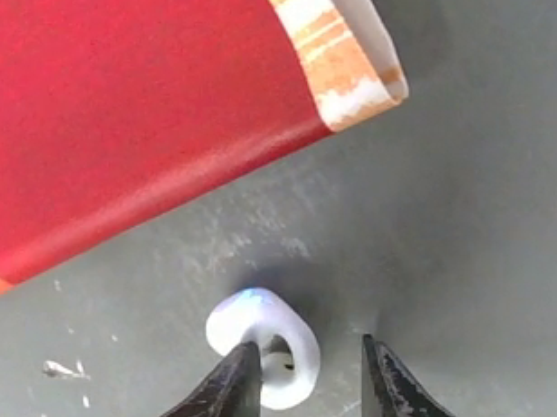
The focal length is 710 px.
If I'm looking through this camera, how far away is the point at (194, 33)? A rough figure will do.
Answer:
Approximately 13 cm
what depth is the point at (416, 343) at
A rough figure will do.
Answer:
Approximately 15 cm
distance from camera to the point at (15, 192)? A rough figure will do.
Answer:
Approximately 16 cm
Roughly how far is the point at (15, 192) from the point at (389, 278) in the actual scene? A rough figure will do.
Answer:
Approximately 9 cm
